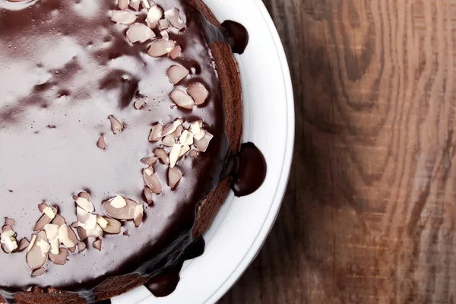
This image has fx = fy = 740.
(1) How wide is the sliced almond at x=36, y=252 where the fingers would close on it in cm? Reply in plain English.
Solution: 1.0 centimeters wide.
(2) I'd like the distance from the camera to the sliced almond at x=36, y=252. Answer in cm. Reply in plain English.
Solution: 36.0 centimeters from the camera.
(3) Tell me the width of the toasted almond sliver at x=140, y=33 in the real world. Answer in cm. Reply in plain English.
Solution: My estimate is 1.0 centimeters.
